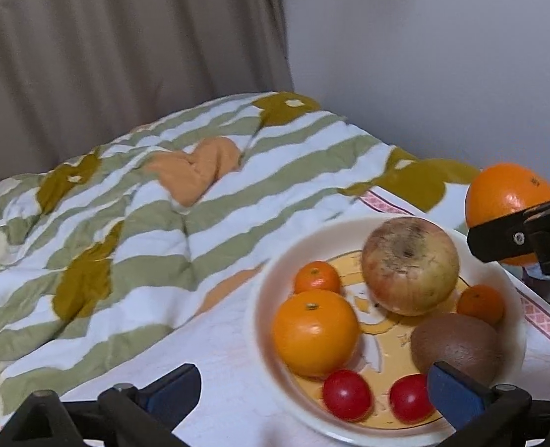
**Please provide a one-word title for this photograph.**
Fruit

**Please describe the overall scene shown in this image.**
A pale dish holding an assortment of round fruit rests on a white surface, with parts of a dark gripper visible at the edges of the view. Behind it lies a rumpled, striped fabric in white and green with mustard and tan shapes. A grey curtain and a plain wall form the background.

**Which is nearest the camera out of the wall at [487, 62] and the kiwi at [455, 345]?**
The kiwi

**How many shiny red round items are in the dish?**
Two items

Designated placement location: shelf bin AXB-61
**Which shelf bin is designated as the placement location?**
The designated placement location is shelf bin AXB-61.

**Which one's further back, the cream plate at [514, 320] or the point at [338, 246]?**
The point at [338, 246]

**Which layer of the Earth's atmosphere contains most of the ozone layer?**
The stratosphere

